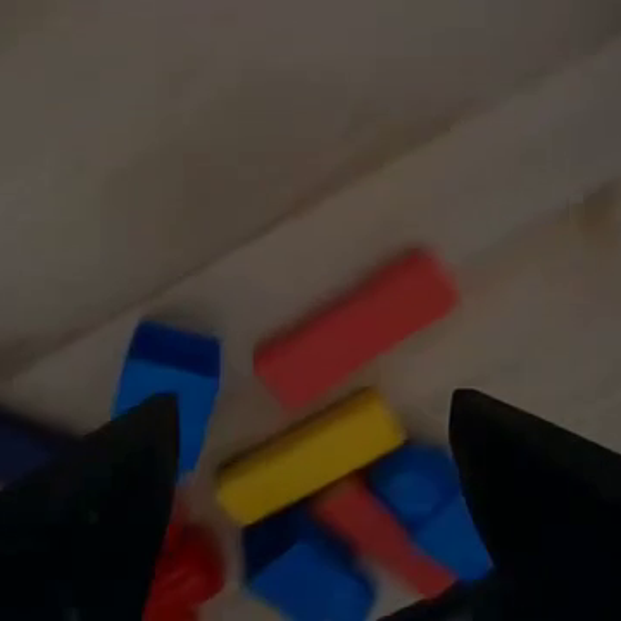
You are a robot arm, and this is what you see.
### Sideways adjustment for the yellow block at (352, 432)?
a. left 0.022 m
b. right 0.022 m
b

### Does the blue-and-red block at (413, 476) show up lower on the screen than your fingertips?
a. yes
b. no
a

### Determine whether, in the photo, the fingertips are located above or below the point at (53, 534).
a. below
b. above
b

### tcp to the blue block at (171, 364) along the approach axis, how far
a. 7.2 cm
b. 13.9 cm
a

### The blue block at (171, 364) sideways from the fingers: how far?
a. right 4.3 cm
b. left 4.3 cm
b

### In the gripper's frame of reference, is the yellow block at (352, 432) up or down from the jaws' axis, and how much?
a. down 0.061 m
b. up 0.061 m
a

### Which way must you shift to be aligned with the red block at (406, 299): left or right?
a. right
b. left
a

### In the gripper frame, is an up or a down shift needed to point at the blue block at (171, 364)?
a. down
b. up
a

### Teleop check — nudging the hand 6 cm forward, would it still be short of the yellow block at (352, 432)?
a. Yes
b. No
a

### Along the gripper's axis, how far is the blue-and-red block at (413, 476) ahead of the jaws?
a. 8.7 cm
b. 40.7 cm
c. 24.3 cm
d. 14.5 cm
a

